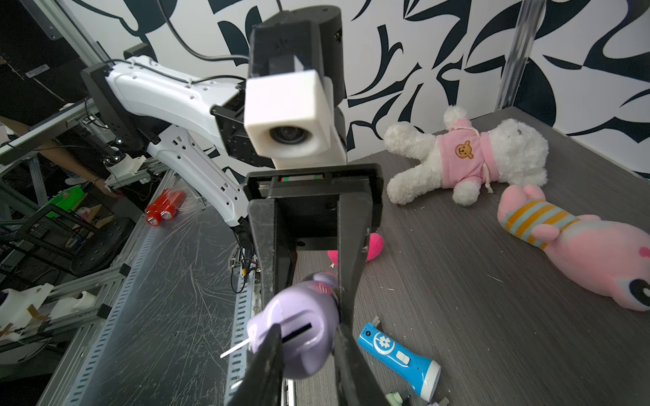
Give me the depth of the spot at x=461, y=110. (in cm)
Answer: Roughly 51.1 centimetres
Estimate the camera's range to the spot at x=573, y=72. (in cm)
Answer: Roughly 50.4 centimetres
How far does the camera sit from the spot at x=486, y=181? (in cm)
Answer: Roughly 47.9 centimetres
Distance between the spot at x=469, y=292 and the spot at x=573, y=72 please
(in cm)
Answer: Roughly 52.8 centimetres
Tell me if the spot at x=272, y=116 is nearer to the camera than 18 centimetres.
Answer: Yes
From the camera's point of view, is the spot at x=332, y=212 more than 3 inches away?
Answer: Yes
